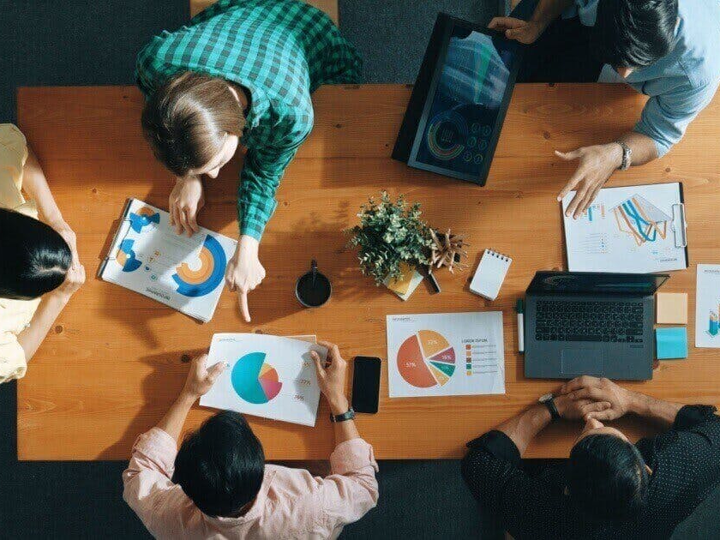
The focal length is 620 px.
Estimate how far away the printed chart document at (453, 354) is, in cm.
155.1
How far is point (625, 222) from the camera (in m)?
1.557
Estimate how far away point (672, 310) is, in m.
1.560
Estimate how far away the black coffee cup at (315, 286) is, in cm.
156.0
